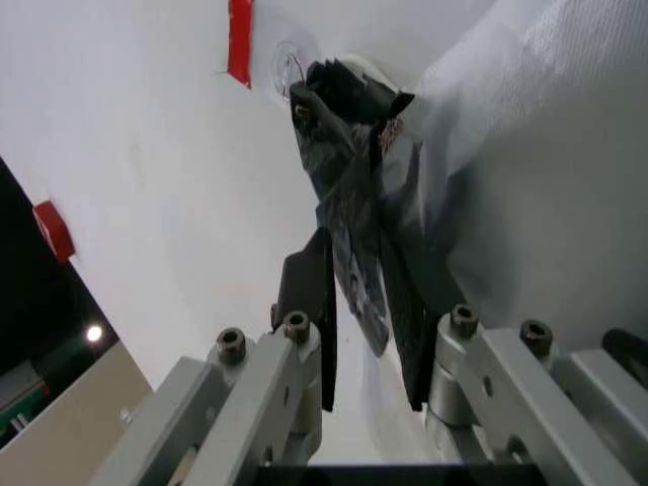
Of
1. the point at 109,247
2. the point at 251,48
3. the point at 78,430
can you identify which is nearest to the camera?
the point at 251,48

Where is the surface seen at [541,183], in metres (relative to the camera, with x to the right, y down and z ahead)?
(0.081, -0.017, 0.118)

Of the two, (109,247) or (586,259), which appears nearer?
(586,259)

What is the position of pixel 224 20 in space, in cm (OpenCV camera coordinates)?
(-6.5, -11.7, 22.8)

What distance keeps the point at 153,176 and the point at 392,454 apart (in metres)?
0.344

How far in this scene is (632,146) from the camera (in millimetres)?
100

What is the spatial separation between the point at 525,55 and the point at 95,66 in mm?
454

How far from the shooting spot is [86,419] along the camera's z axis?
72.14 inches

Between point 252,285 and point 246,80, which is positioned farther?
point 252,285

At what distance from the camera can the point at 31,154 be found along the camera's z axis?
741mm

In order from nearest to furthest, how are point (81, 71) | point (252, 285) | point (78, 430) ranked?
1. point (252, 285)
2. point (81, 71)
3. point (78, 430)

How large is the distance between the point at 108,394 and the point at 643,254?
7.753 feet

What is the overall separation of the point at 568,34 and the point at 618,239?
0.053 m

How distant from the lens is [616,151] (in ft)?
0.338

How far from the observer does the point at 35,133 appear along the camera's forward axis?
666mm

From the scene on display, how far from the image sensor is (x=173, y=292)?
484 mm

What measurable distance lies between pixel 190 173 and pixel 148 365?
56.6cm

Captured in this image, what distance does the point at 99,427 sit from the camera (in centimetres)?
183.9

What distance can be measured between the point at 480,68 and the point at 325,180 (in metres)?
0.073

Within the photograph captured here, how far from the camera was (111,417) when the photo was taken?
188.4 cm

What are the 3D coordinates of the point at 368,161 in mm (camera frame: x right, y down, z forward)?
(21, -27, 138)

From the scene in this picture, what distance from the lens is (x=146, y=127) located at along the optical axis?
0.362 meters
